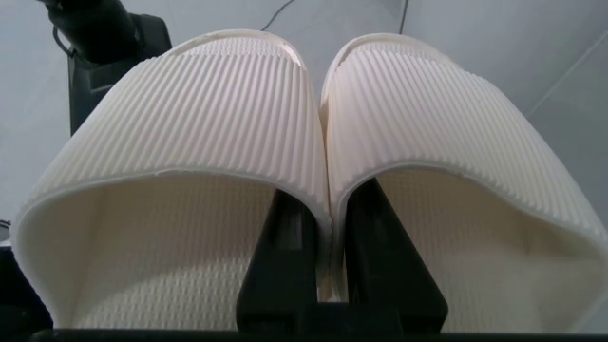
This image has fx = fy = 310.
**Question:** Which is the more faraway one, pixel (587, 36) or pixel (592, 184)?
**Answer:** pixel (592, 184)

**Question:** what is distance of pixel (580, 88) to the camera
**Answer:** around 29.0 cm

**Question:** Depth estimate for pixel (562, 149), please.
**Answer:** around 33.0 cm

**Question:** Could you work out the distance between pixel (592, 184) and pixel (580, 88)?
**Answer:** around 9.9 cm

